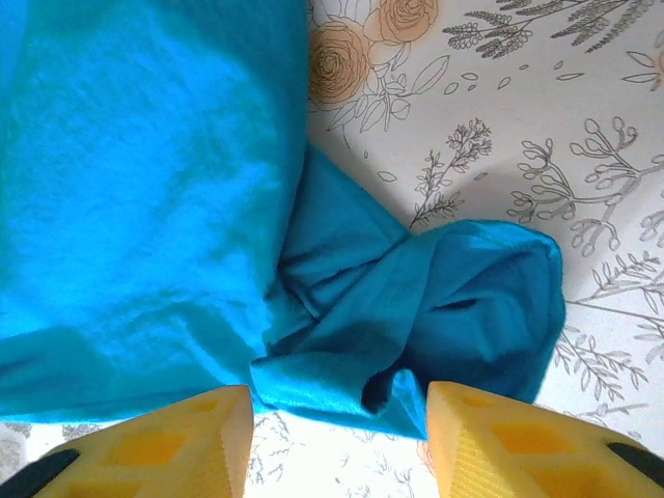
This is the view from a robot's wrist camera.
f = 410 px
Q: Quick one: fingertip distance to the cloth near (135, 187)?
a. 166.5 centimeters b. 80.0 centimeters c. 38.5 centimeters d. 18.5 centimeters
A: d. 18.5 centimeters
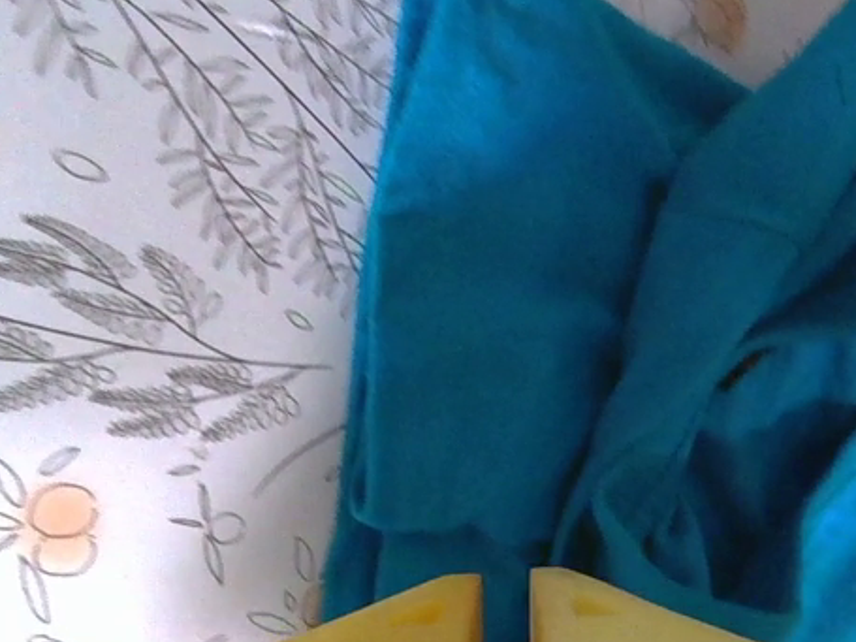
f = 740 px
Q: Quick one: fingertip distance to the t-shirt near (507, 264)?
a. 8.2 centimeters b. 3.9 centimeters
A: a. 8.2 centimeters
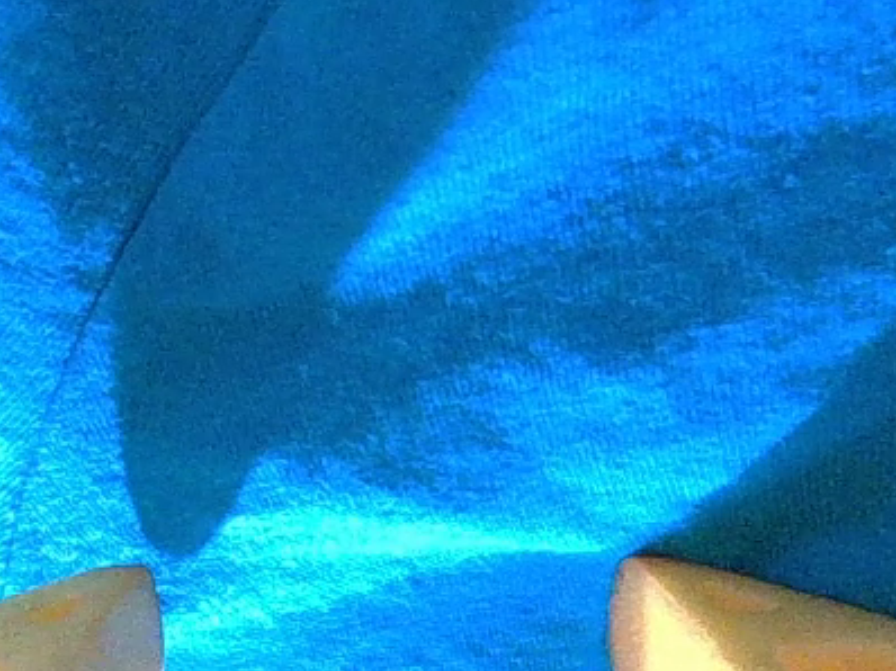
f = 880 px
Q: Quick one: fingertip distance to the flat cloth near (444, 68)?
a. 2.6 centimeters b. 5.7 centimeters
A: b. 5.7 centimeters
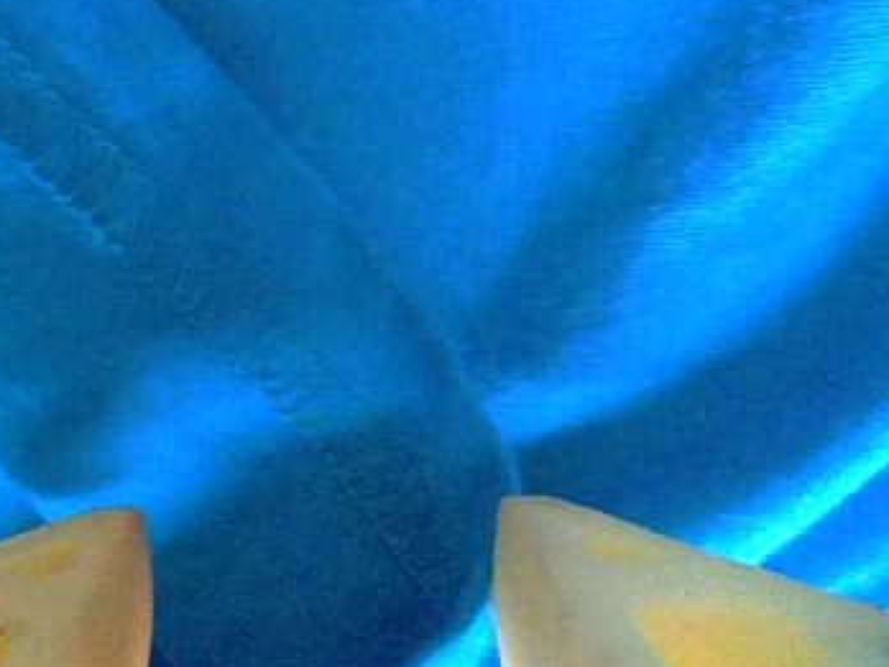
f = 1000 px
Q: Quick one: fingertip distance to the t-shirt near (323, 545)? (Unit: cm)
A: 1.2 centimeters
